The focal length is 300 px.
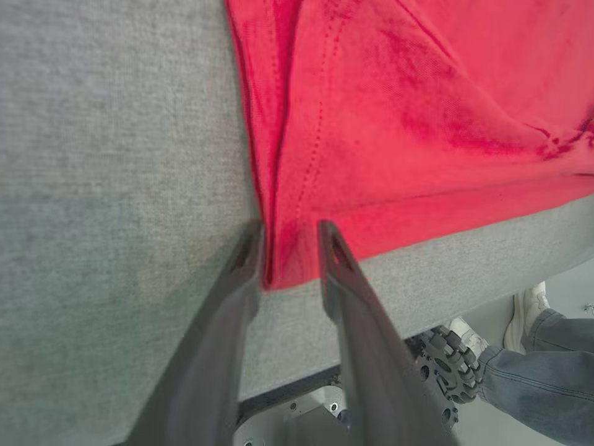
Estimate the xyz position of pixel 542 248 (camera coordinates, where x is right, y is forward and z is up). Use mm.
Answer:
(191, 240, -19)

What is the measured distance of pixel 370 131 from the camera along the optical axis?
0.12 m

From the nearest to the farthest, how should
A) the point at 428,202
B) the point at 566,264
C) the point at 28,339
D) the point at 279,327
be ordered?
the point at 28,339, the point at 279,327, the point at 428,202, the point at 566,264

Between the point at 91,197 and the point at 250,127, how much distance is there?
0.165 feet

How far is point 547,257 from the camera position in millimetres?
250

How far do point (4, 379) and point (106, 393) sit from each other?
0.090 feet

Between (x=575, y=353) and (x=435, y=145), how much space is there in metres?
0.60

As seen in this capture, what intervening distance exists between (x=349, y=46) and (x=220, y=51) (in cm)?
4.7

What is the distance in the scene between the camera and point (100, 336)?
8.7 cm

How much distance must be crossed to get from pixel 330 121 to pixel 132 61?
6.4cm

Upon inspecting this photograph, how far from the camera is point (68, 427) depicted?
87 mm

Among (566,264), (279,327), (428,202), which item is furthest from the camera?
(566,264)

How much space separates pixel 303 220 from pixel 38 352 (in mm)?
88

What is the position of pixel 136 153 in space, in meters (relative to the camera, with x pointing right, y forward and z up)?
(-0.045, 0.082, 0.019)

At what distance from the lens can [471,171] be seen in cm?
15.3

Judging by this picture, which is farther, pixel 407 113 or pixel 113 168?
pixel 407 113

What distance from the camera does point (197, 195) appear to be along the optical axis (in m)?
0.09

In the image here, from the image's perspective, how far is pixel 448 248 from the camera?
168mm

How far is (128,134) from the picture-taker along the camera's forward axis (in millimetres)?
80

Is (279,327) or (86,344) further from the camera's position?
(279,327)

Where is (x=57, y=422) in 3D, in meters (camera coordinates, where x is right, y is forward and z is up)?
(-0.072, 0.085, -0.060)

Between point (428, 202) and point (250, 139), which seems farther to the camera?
point (428, 202)

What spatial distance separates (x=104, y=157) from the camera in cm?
7.8
